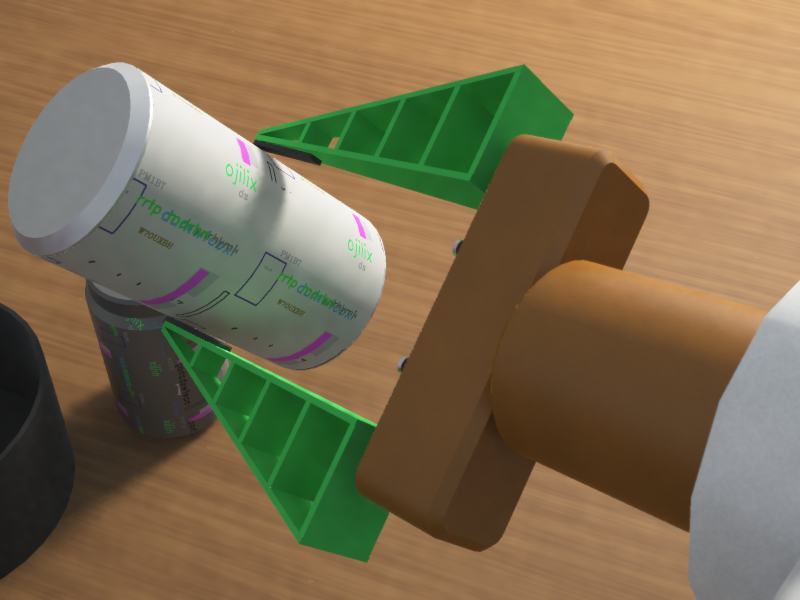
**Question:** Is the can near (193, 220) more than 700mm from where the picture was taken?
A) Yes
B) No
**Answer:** B

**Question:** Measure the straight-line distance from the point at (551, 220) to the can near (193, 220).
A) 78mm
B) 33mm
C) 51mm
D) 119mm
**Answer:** D

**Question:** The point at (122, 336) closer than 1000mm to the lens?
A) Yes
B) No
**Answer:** A

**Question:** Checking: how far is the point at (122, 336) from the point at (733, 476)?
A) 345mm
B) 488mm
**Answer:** B

